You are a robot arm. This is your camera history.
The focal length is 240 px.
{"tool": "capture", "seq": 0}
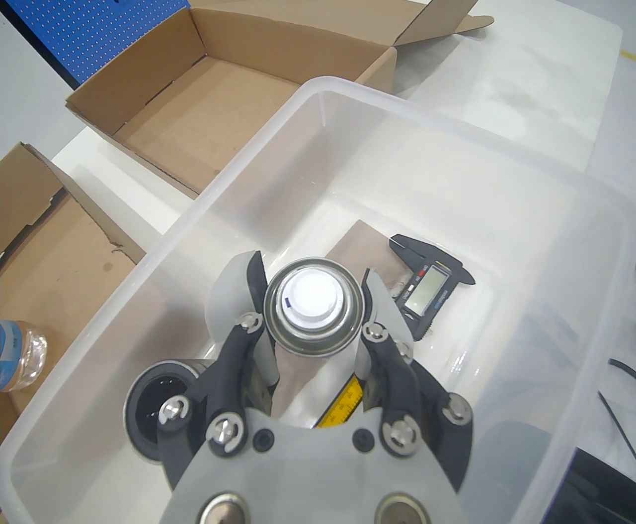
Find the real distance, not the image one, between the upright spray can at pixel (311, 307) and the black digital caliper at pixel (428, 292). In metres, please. 0.111 metres
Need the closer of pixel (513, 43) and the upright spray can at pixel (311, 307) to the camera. the upright spray can at pixel (311, 307)
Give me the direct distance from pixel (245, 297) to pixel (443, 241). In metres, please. 0.177 metres
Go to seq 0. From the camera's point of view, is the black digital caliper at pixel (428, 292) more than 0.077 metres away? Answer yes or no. yes
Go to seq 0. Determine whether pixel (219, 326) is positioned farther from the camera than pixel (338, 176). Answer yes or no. no
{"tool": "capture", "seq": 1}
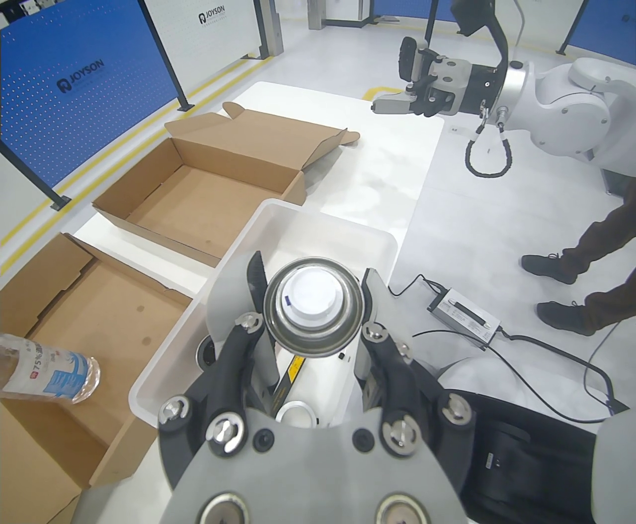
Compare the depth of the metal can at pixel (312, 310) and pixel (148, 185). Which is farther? pixel (148, 185)
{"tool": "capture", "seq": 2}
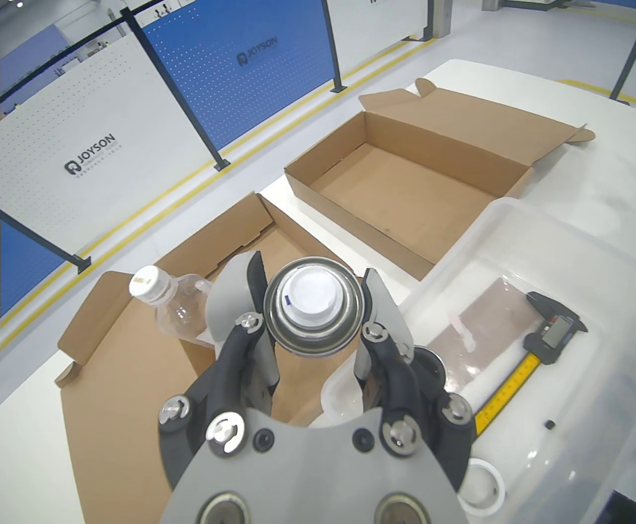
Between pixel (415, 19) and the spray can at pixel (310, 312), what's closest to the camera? the spray can at pixel (310, 312)
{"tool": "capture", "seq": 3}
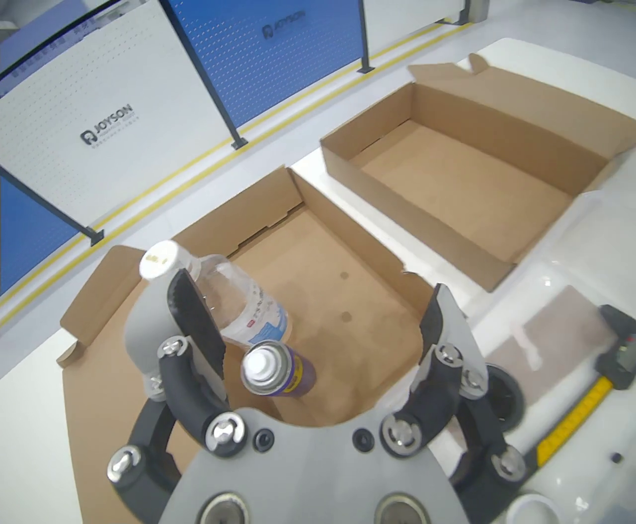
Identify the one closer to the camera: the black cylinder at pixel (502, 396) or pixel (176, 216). the black cylinder at pixel (502, 396)
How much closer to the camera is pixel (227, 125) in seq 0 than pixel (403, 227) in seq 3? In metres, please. 0.045 metres
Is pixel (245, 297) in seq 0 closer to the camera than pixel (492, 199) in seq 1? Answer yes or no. yes
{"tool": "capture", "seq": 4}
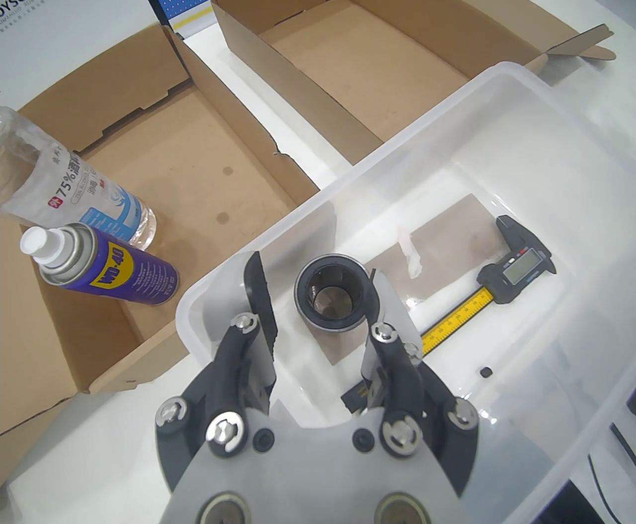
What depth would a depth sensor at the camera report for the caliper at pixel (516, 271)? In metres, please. 0.202 metres
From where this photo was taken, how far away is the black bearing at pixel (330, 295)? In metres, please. 0.216 metres
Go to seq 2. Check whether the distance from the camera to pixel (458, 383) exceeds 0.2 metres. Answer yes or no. yes
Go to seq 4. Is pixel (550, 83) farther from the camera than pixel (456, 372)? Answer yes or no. yes
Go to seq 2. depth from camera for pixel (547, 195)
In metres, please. 0.352 metres
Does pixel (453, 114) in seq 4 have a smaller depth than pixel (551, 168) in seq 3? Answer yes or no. yes
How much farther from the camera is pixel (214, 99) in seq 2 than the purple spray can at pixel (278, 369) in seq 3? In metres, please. 1.696 metres
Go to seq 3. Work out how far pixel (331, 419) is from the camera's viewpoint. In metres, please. 0.247 metres
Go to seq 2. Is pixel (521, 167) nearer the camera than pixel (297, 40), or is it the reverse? pixel (521, 167)
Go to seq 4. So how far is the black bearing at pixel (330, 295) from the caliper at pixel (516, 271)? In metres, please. 0.164 metres
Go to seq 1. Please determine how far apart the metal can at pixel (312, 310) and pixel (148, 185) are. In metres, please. 0.549 metres
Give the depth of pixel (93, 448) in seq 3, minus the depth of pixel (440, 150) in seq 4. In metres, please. 0.072 metres
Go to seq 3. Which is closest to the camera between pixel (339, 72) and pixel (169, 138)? pixel (169, 138)
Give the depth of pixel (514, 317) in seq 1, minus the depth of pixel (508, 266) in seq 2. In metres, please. 0.746 metres
